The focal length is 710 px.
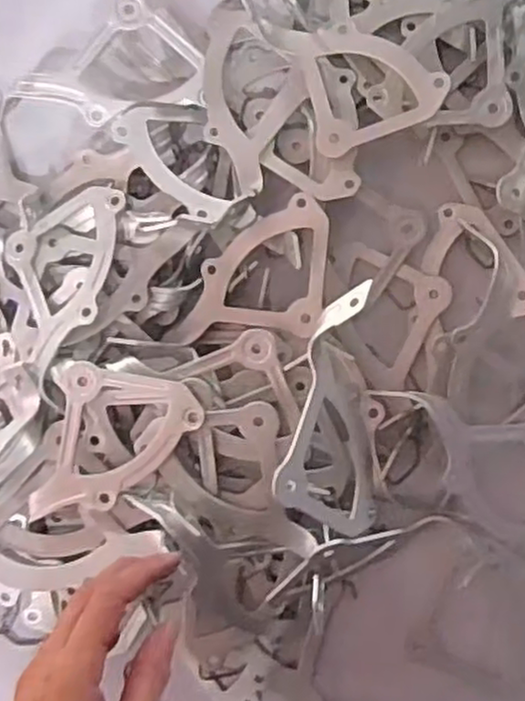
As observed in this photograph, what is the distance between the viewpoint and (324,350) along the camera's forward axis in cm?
43.1

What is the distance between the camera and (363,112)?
448 mm

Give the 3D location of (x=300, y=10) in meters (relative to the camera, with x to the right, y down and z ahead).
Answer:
(0.026, -0.223, 0.442)

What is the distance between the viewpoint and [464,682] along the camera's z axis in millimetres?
486

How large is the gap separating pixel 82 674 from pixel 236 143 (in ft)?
1.019

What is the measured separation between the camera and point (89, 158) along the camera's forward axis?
48.4cm

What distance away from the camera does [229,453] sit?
461mm

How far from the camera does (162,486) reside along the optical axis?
461mm

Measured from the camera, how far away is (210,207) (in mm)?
456

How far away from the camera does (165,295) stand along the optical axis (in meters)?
0.472

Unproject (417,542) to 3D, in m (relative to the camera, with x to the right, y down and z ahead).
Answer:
(0.106, 0.125, 0.485)

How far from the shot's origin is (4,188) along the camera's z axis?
51.2 cm

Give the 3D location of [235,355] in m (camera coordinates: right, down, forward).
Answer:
(-0.014, 0.000, 0.441)
